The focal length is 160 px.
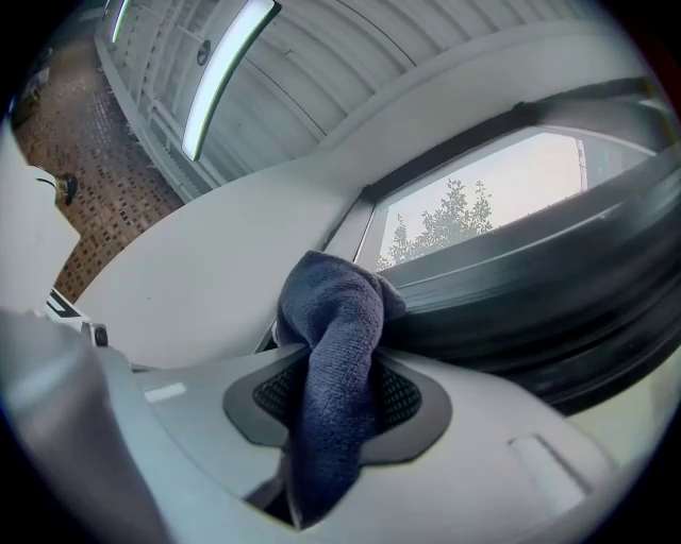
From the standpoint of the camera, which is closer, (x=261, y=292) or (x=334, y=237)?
(x=261, y=292)

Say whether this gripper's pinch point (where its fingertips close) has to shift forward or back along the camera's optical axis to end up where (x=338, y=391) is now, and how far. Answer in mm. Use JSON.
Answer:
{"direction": "back", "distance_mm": 41}

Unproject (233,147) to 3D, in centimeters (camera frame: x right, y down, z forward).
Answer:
(-99.2, -112.4, 110.7)

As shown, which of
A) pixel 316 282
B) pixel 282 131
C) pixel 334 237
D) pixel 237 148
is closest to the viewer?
pixel 316 282

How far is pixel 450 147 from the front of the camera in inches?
21.93

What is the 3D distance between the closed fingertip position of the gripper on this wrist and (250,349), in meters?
0.216

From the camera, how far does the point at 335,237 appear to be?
0.455m

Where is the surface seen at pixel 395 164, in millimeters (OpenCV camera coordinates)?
(278, -536, 716)

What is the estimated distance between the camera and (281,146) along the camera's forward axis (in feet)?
3.407

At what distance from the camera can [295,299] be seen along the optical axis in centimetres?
10.0

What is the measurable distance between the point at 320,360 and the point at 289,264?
0.312 meters

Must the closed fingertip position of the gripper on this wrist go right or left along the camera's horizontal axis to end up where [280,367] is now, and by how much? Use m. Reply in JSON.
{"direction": "left", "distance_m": 0.021}

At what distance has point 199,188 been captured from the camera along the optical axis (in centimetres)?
121.2

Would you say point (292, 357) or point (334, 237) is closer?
point (292, 357)

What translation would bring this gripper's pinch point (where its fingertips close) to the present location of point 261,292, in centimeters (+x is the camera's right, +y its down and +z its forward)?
(-14.6, -0.6, 18.1)

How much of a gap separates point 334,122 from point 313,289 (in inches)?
48.38

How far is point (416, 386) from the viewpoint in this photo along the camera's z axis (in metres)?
0.052

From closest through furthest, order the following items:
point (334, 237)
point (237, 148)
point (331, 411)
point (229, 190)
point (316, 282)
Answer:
point (331, 411) → point (316, 282) → point (229, 190) → point (334, 237) → point (237, 148)

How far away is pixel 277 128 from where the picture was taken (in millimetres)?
938

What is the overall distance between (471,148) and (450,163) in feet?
0.423

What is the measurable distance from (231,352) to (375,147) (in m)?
0.953

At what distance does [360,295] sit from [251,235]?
306 mm

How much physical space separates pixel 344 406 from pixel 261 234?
344 mm

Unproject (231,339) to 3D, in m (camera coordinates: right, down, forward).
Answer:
(-0.179, 0.117, 0.221)

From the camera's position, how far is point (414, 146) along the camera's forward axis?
626mm

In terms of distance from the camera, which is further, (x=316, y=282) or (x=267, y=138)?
(x=267, y=138)

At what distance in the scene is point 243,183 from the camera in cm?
31.7
